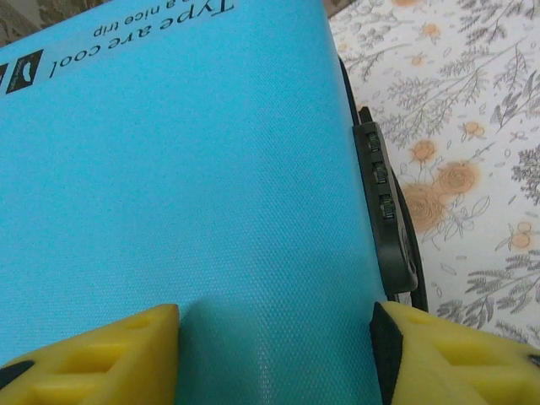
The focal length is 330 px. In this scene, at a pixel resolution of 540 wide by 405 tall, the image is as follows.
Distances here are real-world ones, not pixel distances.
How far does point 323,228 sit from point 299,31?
0.08m

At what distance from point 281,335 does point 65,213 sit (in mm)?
97

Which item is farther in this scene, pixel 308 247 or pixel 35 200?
pixel 35 200

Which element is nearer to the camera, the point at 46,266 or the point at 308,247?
the point at 308,247

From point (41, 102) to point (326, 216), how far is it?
0.16 meters

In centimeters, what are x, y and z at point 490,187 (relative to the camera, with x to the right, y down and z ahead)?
(17.9, -1.3, 26.8)

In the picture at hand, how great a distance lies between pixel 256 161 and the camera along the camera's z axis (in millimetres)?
108

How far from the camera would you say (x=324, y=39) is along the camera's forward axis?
131 millimetres

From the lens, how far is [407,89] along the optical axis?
333 millimetres

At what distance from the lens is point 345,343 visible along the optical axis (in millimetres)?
87

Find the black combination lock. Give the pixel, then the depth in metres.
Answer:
[381,198], 0.114 metres

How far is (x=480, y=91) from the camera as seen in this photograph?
302mm

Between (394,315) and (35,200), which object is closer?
(394,315)

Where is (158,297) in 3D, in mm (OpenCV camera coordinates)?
(-36, 29, 101)

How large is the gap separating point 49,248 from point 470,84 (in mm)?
353

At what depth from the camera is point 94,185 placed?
0.13 metres

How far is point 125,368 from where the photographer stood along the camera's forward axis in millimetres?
63

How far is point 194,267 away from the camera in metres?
0.10
